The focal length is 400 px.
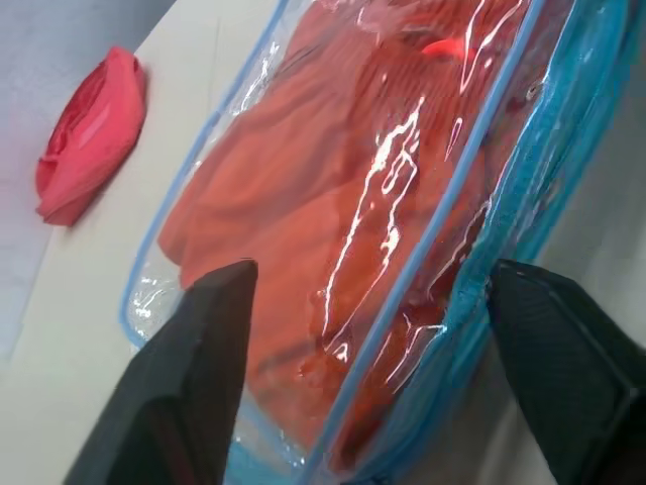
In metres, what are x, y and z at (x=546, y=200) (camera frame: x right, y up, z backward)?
(0.059, 0.012, -0.104)

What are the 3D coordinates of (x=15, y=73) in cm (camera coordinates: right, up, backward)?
(-46.5, 25.9, -59.3)

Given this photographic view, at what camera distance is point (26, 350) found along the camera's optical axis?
0.469 meters

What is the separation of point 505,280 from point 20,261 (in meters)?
0.608

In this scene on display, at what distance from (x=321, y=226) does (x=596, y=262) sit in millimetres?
81

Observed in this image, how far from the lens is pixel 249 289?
0.094 metres

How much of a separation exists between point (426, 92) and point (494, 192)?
0.041 meters

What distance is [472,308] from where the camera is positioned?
99 mm

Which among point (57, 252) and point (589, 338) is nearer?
point (589, 338)

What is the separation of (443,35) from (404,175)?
0.158ft

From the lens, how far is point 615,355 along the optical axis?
6.1 cm

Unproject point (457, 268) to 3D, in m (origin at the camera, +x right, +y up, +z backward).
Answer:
(0.033, -0.006, -0.098)

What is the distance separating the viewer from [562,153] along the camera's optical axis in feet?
0.339

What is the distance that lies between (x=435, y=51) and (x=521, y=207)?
2.30 inches

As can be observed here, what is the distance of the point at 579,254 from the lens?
0.384ft

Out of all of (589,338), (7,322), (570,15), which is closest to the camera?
(589,338)

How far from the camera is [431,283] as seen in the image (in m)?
0.097

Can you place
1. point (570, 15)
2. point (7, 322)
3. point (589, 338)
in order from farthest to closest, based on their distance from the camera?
1. point (7, 322)
2. point (570, 15)
3. point (589, 338)

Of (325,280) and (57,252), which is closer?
(325,280)

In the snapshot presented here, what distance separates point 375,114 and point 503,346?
8.1 centimetres

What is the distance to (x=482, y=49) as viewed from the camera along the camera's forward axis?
4.37 inches

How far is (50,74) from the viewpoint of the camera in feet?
2.089

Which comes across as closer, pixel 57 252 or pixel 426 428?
pixel 426 428
